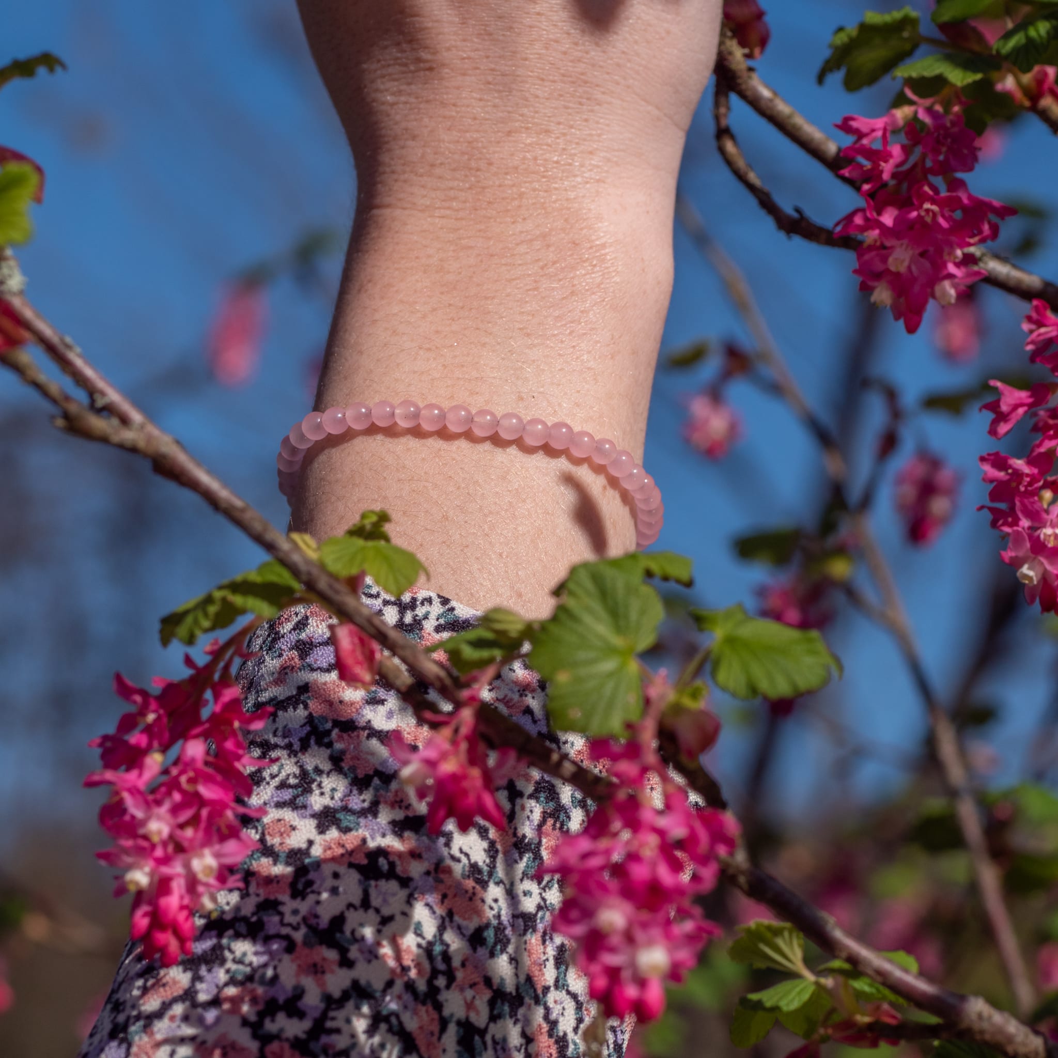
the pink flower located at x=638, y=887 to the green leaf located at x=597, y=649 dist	39 millimeters.
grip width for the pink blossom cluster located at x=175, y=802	30 millimeters.
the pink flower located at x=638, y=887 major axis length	39 millimeters.
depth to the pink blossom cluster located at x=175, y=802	276 millimeters.
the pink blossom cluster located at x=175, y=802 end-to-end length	52 millimeters.
